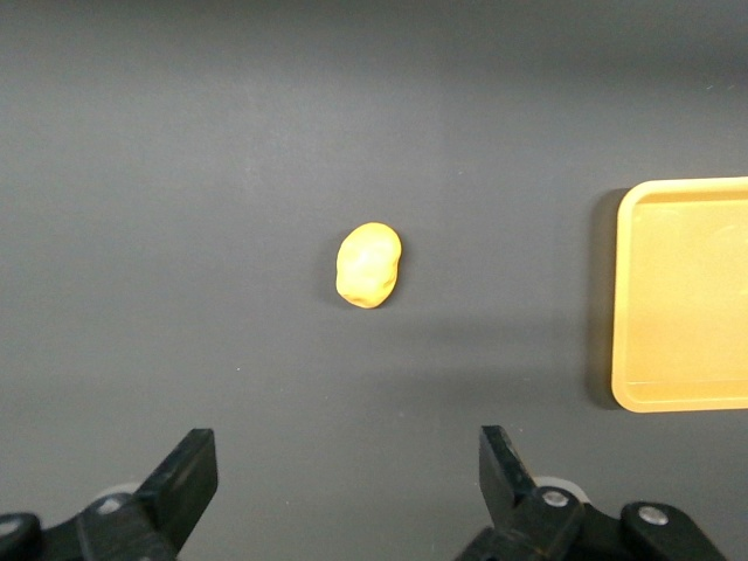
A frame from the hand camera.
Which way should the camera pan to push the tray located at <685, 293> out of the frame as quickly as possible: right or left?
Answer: left
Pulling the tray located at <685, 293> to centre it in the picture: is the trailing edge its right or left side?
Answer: right
